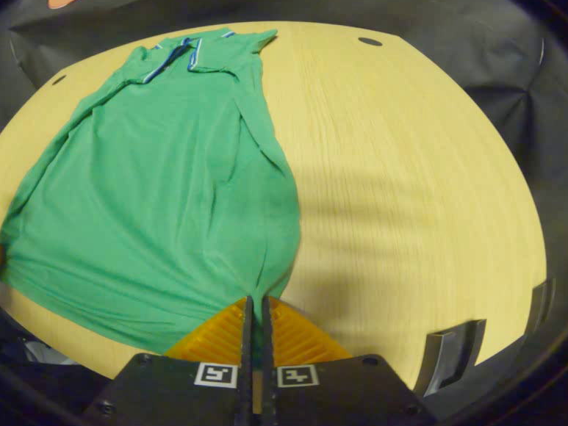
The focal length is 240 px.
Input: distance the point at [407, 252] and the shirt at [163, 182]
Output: 210 millimetres.
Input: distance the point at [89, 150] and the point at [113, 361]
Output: 247 millimetres.
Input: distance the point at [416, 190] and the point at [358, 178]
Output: 58 millimetres.
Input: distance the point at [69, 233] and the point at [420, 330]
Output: 311 millimetres.
